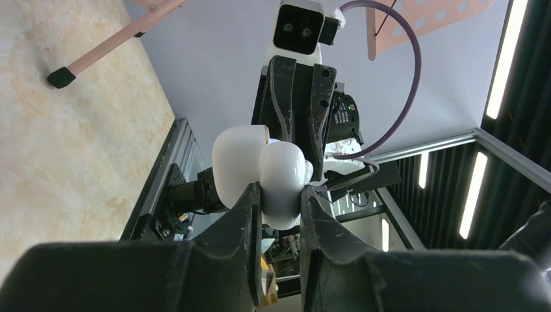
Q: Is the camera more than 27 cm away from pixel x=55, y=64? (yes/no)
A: yes
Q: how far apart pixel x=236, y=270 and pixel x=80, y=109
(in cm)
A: 42.6 cm
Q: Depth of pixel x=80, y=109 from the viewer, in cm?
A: 38.6 cm
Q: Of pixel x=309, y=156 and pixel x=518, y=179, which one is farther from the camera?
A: pixel x=518, y=179
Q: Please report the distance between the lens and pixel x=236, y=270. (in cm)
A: 6.7 cm
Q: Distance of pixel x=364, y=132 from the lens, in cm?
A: 91.1 cm
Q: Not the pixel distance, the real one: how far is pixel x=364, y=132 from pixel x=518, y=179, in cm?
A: 227.5 cm
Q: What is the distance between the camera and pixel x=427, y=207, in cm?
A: 404.5 cm
